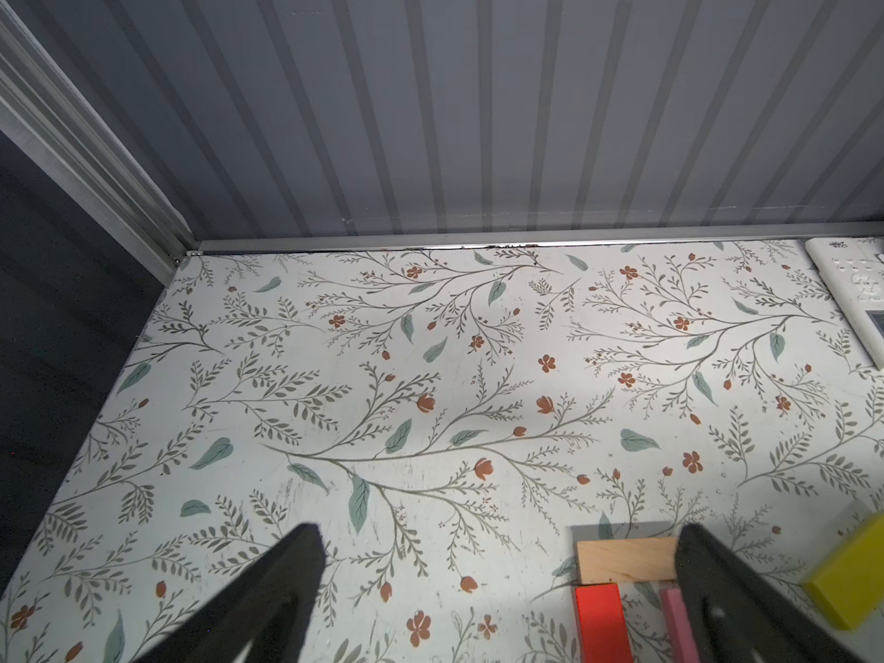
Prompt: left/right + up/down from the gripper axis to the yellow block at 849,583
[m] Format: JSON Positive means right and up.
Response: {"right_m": 0.238, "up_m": -0.169}

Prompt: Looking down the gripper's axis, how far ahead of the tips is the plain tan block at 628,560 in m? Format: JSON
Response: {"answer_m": 0.099}

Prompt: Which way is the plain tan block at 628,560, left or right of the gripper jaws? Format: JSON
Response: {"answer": "right"}

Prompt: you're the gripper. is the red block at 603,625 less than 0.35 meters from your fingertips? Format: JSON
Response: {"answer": true}

